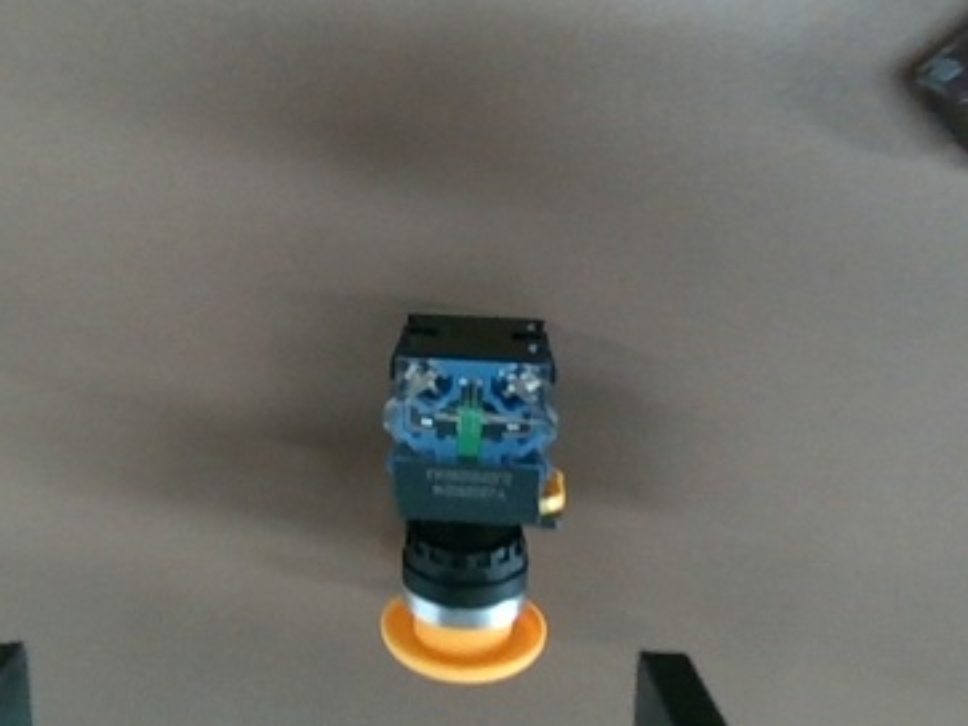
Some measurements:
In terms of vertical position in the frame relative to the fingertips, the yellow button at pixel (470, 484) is further up.
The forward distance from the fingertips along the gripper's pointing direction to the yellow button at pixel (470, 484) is 6.0 cm.
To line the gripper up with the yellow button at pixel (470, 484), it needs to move 2.4 cm to the right.
